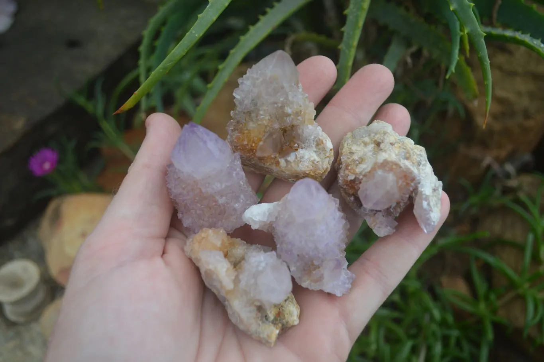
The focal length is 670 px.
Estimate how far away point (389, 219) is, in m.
0.265
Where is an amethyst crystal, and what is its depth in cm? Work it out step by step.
Position in the image: (308, 236)
Opposite edges: (284, 197), (345, 293)
Size in the image = sqrt((345 - 284)^2 + (293 - 197)^2) = 114 px
Real size: about 4.3 cm
Depth = focal length * real size / size in the image = 670 * 4.3 / 114 = 25.3 cm
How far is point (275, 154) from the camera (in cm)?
27.0
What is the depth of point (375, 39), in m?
0.350
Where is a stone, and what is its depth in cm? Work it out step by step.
Position in the image: (278, 123)
Opposite edges: (255, 65), (299, 179)
Size in the image = sqrt((299 - 255)^2 + (179 - 65)^2) = 122 px
Real size: about 4.9 cm
Depth = focal length * real size / size in the image = 670 * 4.9 / 122 = 26.9 cm
